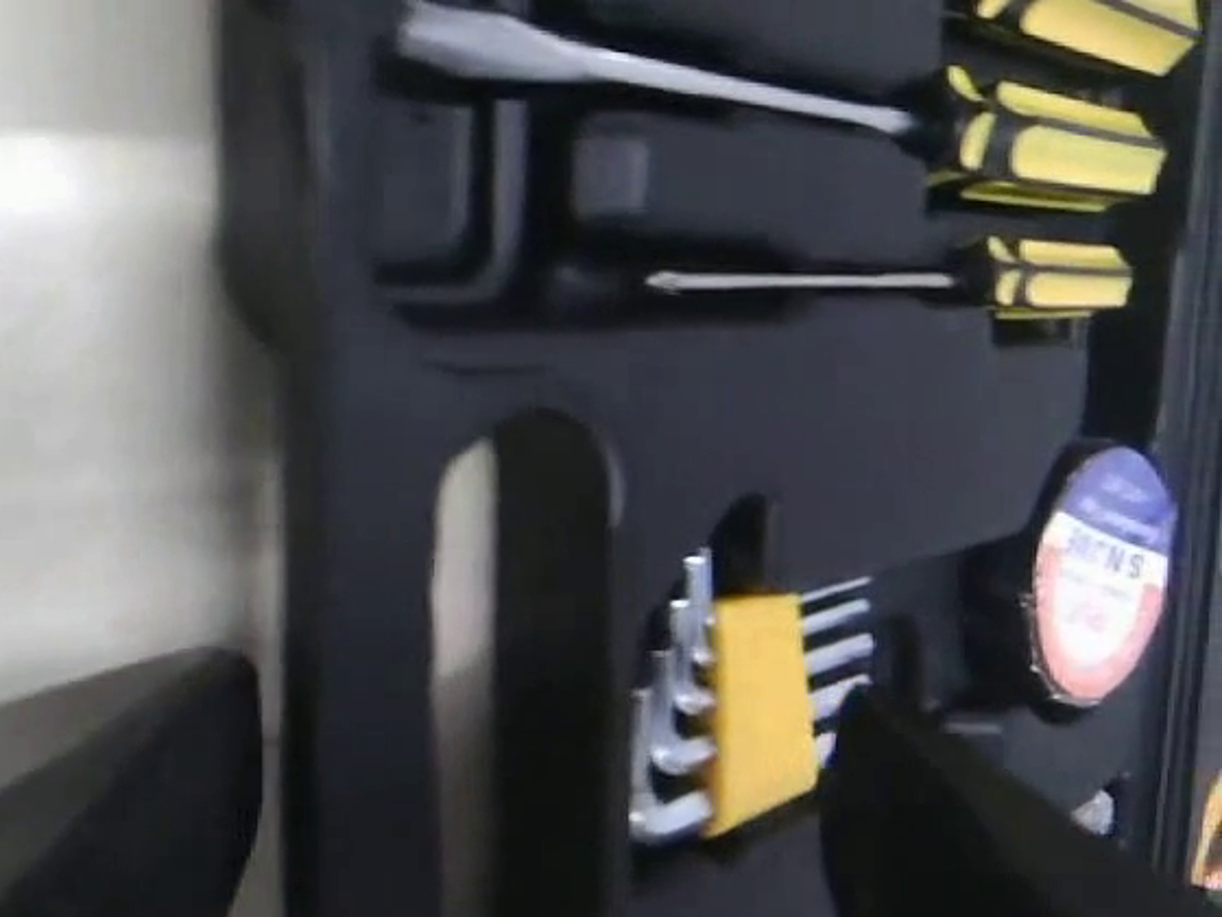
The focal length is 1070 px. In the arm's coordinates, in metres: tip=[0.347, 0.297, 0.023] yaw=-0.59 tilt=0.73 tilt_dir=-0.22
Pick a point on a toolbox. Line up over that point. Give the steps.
Toolbox: pixel (350, 656)
Going straight down, the gripper lands at: (419, 728)
Gap right in the picture ~ -0.022 m
Gap up in the picture ~ 0.017 m
Picture right, in the arm's axes = (cos(yaw), sin(yaw)) = (cos(-0.59), sin(-0.59)) = (0.831, -0.556)
Picture up, in the arm's axes = (-sin(yaw), cos(yaw)) = (0.556, 0.831)
Move = gap right * picture right + gap up * picture up = -0.022 * (0.831, -0.556) + 0.017 * (0.556, 0.831) = (-0.009, 0.026) m
New position = tip + move = (0.347, 0.297) + (-0.009, 0.026) = (0.338, 0.323) m
Distance to move = sqrt((-0.009)**2 + 0.026**2) = 0.028 m
Lined up to begin with (within 0.02 m)? 0.028 >= 0.02, so no
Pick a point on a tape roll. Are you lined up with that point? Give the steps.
Tape roll: pixel (1103, 570)
Going straight down, the gripper lands at: (419, 728)
Gap right in the picture ~ 0.144 m
Gap up in the picture ~ 0.009 m
Picture right, in the arm's axes = (cos(yaw), sin(yaw)) = (cos(-0.59), sin(-0.59)) = (0.831, -0.556)
Picture up, in the arm's axes = (-sin(yaw), cos(yaw)) = (0.556, 0.831)
Move = gap right * picture right + gap up * picture up = 0.144 * (0.831, -0.556) + 0.009 * (0.556, 0.831) = (0.125, -0.073) m
New position = tip + move = (0.347, 0.297) + (0.125, -0.073) = (0.472, 0.224) m
Distance to move = sqrt(0.125**2 + (-0.073)**2) = 0.145 m
Lined up (within 0.02 m)? 0.145 >= 0.02, so no
